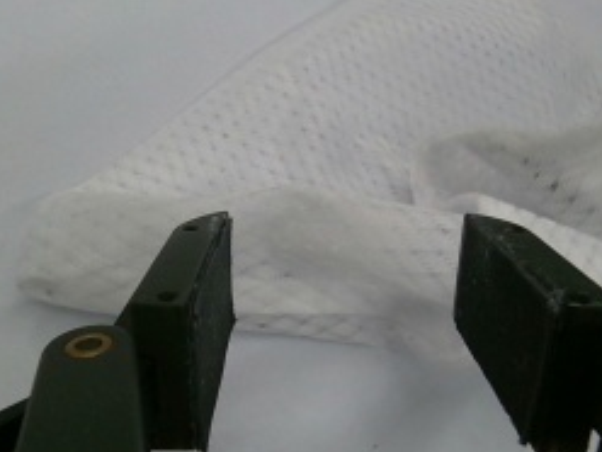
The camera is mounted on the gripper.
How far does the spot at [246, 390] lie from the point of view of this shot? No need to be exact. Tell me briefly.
That's 159 millimeters.
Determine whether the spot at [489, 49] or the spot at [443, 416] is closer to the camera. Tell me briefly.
That would be the spot at [443, 416].
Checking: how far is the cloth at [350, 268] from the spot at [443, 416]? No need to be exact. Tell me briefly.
Estimated: 59 millimeters.
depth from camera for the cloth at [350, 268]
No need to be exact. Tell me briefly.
Roughly 171 millimeters.
